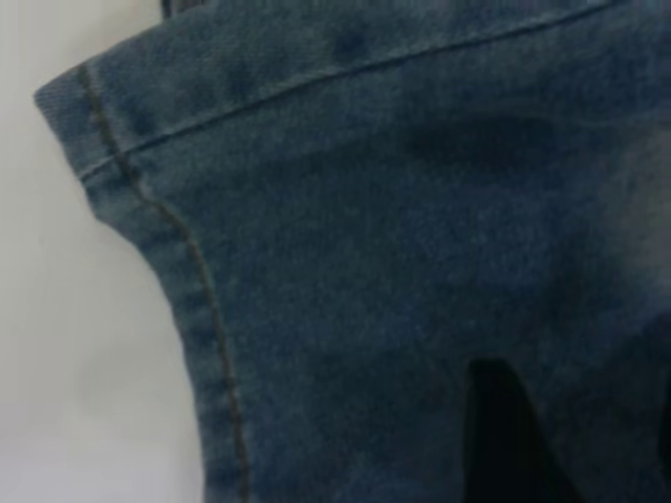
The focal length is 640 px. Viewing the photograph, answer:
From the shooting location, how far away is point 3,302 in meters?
0.20

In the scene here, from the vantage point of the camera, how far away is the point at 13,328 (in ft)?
0.65

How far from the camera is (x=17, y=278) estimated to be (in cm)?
19.7

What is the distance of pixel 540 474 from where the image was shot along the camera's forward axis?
0.287 ft

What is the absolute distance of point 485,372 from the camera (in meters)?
0.12

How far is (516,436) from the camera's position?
9.7 cm

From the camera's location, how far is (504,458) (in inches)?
3.58

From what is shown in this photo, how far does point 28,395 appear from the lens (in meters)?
0.20
